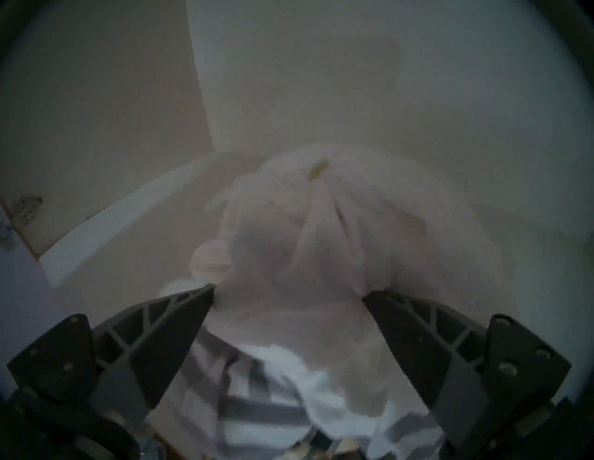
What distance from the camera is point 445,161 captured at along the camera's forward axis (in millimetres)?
381

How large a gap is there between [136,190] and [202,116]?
0.267m

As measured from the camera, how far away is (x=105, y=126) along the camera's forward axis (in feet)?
1.280

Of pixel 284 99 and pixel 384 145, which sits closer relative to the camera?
pixel 384 145

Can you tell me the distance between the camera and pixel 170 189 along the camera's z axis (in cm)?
45.7

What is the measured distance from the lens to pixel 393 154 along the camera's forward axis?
42.3 centimetres

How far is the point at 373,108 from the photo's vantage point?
39.3 cm

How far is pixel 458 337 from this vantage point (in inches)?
2.45

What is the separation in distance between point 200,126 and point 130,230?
14.36 inches

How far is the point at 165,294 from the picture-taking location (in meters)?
0.231

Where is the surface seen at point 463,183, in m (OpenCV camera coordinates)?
(0.315, -0.080, 0.386)

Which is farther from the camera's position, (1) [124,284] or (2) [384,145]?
(2) [384,145]

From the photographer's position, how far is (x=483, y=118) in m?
0.309

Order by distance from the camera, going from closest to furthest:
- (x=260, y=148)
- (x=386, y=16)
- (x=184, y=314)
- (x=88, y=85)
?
(x=184, y=314) → (x=386, y=16) → (x=88, y=85) → (x=260, y=148)

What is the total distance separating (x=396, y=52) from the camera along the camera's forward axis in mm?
320

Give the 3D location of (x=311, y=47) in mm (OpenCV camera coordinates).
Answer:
(33, -328, 377)

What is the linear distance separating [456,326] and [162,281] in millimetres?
298

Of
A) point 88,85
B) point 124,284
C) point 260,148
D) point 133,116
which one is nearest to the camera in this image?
point 124,284

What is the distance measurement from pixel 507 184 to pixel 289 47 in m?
0.476

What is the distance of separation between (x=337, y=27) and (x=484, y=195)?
39.4cm

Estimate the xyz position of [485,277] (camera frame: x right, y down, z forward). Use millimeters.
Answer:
(227, 61, 235)

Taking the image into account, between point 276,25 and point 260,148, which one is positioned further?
point 260,148

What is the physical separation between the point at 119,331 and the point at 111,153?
1.701 feet
